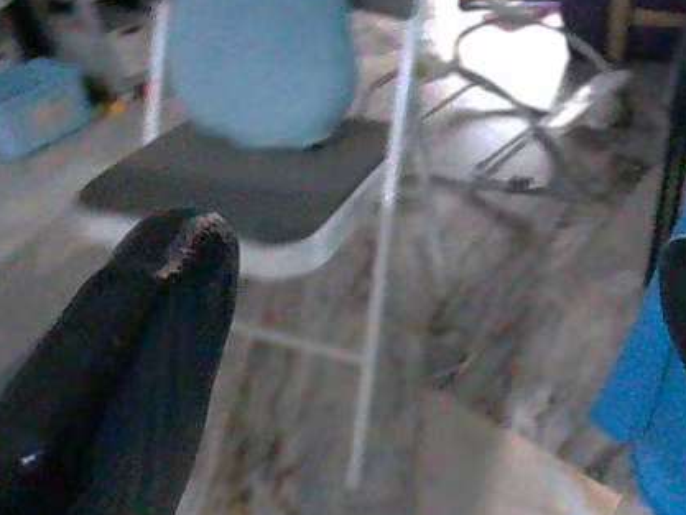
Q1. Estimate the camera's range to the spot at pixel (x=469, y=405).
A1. roughly 1.015 m

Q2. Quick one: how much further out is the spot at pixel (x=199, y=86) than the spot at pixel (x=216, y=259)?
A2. roughly 0.810 m

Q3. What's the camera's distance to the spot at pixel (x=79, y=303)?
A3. roughly 0.075 m

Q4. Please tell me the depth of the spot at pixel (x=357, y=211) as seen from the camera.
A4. roughly 0.816 m

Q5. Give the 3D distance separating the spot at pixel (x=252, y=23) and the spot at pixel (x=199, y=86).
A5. roughly 0.117 m

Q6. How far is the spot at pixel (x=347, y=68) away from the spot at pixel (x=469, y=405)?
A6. roughly 0.531 m

